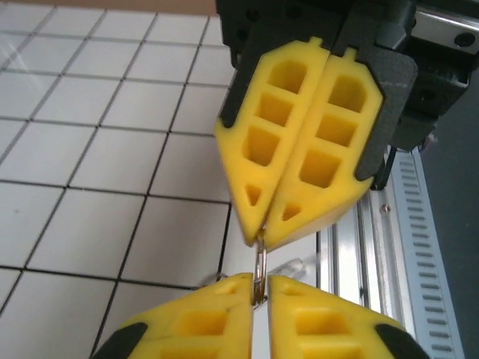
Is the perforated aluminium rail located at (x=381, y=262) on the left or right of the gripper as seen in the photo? right
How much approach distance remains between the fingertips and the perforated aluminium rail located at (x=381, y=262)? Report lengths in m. 0.19 m
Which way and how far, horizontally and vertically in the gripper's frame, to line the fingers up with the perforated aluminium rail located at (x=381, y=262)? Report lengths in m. right by 0.13 m, down by 0.16 m
